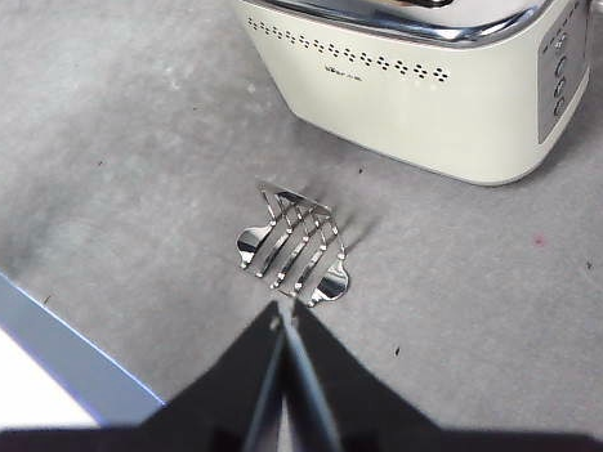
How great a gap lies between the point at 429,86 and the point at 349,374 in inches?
11.87

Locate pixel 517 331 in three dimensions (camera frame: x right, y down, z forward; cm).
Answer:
(15.0, 7.3, 41.4)

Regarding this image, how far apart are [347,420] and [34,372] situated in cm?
54.3

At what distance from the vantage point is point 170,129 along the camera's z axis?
615 millimetres

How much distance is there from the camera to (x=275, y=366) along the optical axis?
103 millimetres

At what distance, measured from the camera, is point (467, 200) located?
0.470 metres

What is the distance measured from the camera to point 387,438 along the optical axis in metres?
0.059

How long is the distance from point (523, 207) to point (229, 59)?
35.3 centimetres

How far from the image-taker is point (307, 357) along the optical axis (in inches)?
4.02

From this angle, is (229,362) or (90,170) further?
(90,170)

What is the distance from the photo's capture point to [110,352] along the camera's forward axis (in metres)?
0.514

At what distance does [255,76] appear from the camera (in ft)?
2.004

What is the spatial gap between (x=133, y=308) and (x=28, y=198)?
0.698 ft

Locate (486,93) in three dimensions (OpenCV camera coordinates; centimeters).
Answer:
(11.3, -8.1, 35.6)

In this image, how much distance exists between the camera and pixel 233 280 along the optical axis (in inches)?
19.95

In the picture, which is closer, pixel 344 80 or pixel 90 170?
pixel 344 80

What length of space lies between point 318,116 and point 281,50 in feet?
0.281

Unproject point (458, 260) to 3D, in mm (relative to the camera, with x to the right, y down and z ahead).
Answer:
(120, 26, 450)

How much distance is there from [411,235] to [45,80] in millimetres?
522

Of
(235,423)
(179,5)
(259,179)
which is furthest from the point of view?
(179,5)

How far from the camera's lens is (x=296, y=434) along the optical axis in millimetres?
113

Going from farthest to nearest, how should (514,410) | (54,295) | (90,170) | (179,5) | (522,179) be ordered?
1. (179,5)
2. (90,170)
3. (54,295)
4. (522,179)
5. (514,410)

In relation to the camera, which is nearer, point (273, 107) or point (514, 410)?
point (514, 410)
